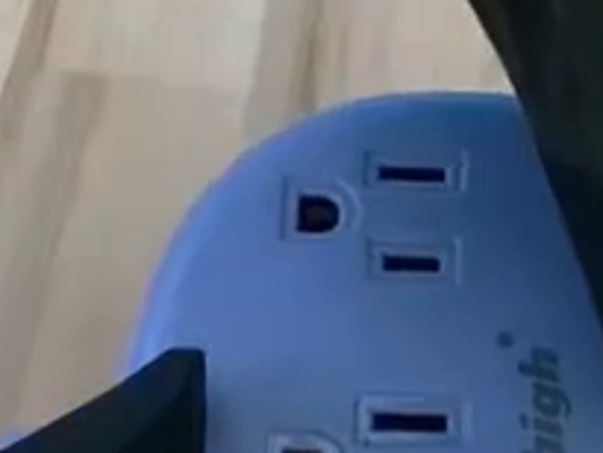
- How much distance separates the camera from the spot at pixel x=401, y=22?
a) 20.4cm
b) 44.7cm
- a
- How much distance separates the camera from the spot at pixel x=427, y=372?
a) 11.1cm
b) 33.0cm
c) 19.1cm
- a
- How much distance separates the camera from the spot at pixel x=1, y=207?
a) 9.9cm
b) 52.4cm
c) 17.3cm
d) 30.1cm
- c
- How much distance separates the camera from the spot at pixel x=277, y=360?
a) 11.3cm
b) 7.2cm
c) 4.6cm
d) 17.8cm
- a
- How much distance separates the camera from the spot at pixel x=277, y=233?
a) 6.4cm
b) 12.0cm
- b
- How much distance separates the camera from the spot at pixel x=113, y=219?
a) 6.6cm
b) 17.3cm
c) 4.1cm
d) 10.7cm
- b
